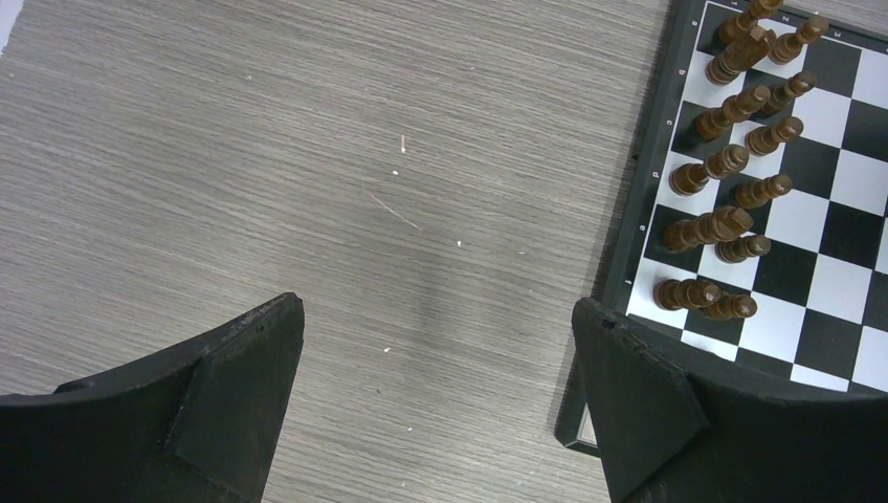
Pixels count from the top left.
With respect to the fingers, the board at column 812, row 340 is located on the right.
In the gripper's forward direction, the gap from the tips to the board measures 4 centimetres.
